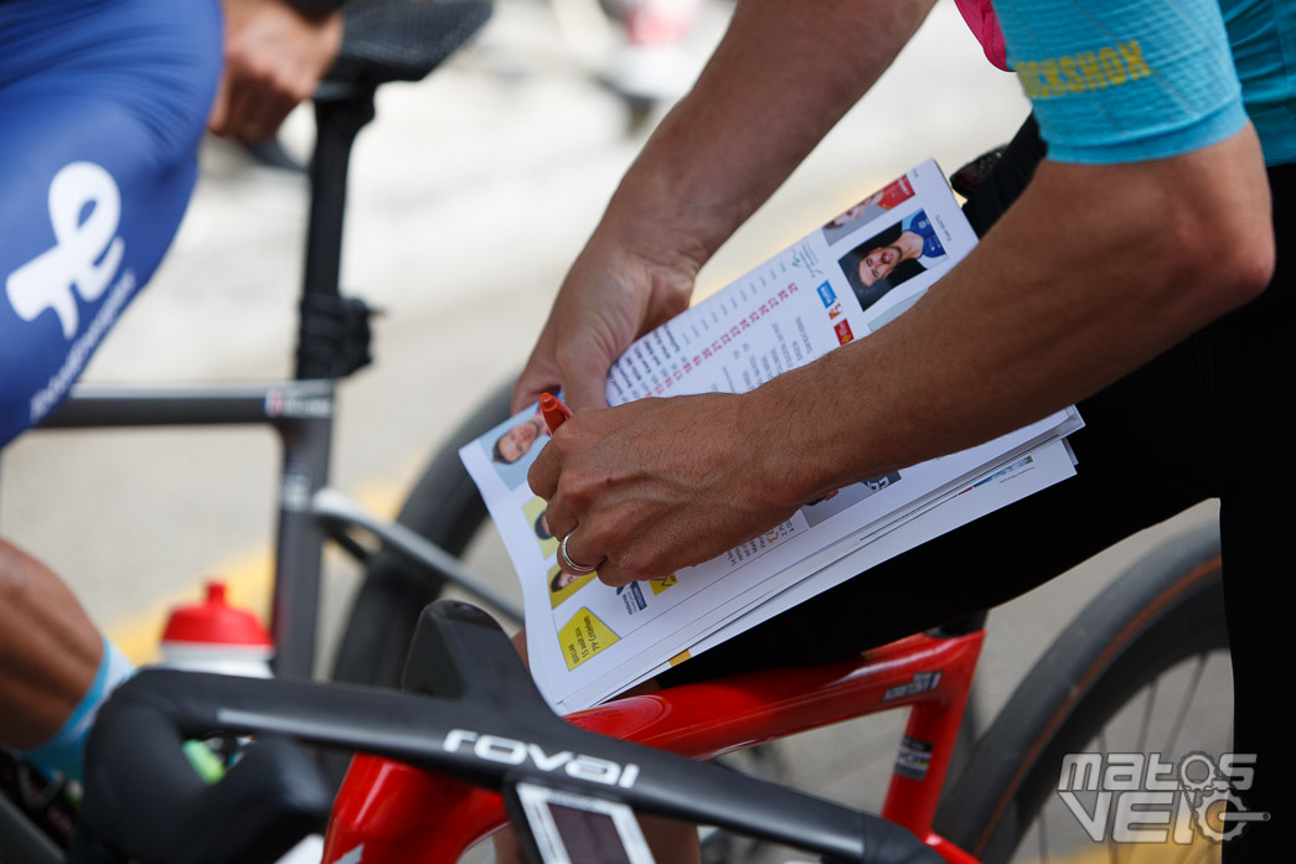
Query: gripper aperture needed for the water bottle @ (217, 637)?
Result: Best guess: 67 millimeters.
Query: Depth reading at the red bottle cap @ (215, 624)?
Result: I'd estimate 1197 millimeters.
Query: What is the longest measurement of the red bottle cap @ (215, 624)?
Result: Maybe 65 millimeters.
